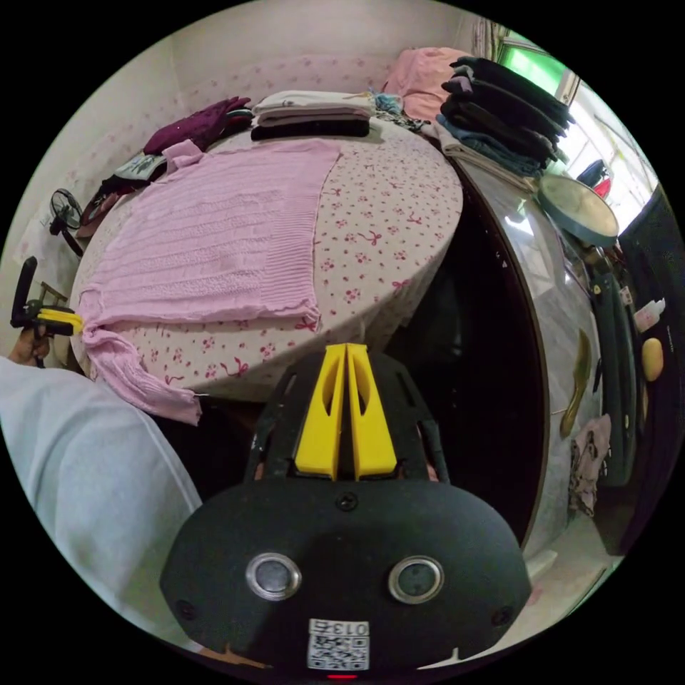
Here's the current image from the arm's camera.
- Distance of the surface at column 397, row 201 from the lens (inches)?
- 11.7 inches or so.
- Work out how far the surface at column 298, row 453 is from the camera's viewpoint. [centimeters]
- Around 6.2 centimeters.
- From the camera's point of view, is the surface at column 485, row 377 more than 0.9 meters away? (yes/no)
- No
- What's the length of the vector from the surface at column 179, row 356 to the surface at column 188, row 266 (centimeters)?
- 14.2 centimeters
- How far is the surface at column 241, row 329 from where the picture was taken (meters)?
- 0.217 meters from the camera.
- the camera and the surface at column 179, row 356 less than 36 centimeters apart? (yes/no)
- Yes
